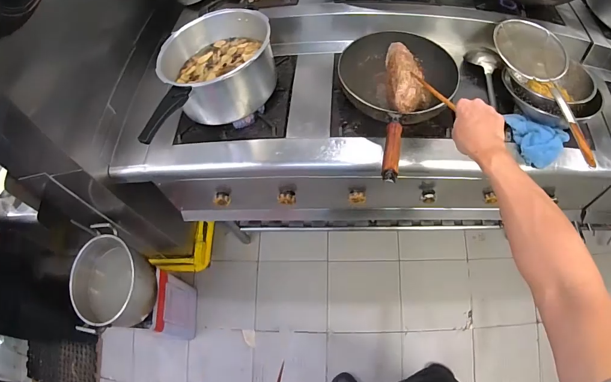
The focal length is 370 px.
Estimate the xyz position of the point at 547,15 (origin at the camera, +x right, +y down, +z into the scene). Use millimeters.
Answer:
(726, -582, 880)

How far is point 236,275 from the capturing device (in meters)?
1.535

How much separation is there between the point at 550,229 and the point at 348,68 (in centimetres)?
62.6

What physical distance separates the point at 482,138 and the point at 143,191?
3.397ft

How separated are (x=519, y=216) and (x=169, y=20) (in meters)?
1.096

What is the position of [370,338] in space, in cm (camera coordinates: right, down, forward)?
(24.4, 57.3, 133.9)

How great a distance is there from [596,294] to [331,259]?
128.1 centimetres

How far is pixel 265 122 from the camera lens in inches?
34.85

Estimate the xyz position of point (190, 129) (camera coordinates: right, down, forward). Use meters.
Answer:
(-0.295, -0.159, 0.903)

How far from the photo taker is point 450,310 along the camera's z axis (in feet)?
4.410

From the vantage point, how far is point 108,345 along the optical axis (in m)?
1.388

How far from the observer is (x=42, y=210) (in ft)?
4.057

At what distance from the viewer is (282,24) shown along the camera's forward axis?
43.07 inches

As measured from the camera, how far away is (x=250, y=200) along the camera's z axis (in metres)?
1.323

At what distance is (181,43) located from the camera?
32.35 inches

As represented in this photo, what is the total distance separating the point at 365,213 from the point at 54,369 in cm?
167.0

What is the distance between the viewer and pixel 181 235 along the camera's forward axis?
4.293ft

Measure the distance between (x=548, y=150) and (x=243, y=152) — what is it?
80.0 cm
